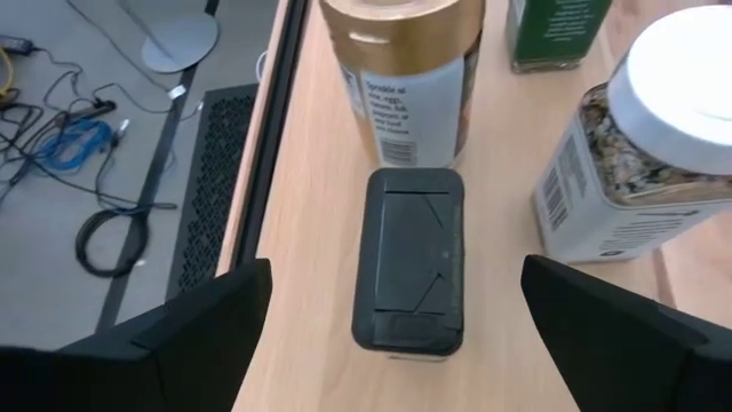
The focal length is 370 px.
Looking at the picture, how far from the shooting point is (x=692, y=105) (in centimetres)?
8.8

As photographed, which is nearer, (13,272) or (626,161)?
(626,161)

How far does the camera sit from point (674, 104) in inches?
3.48

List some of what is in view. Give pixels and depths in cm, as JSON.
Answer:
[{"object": "dark square tin", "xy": [411, 259], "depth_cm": 10.7}, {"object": "white-lidded jar", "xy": [651, 143], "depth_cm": 9.4}, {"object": "tan cylinder", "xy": [403, 69], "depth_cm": 12.8}]

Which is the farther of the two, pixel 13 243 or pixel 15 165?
pixel 15 165

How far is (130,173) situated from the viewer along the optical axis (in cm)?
155.2

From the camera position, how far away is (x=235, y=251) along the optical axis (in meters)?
0.37

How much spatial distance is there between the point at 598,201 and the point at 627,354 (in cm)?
6.4

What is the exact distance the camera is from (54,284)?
1.39 meters

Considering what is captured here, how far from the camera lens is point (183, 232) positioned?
28.42 inches

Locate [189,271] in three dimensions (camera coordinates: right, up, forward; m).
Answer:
(-0.334, -0.115, 0.684)

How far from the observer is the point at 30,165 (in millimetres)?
1665

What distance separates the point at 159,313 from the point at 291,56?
1.470 feet

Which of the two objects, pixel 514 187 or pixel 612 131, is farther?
pixel 514 187

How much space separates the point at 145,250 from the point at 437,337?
155.8 centimetres

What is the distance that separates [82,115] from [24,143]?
11.83 inches

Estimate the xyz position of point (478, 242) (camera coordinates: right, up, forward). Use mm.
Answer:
(56, -17, 189)

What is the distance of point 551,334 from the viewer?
0.307ft
